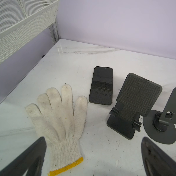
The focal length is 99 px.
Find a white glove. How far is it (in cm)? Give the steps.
Location: (59, 122)
Opposite edges: (50, 87), (77, 165)
Span in pixels = sqrt((77 - 50)^2 + (165 - 87)^2) = 83 px
Actual span: about 21.7 cm
Distance from the camera = focal length * actual span / span in pixels = 99 * 21.7 / 83 = 25.9 cm
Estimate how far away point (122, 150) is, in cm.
22.8
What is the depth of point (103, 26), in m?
0.46
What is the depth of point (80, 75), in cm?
36.6
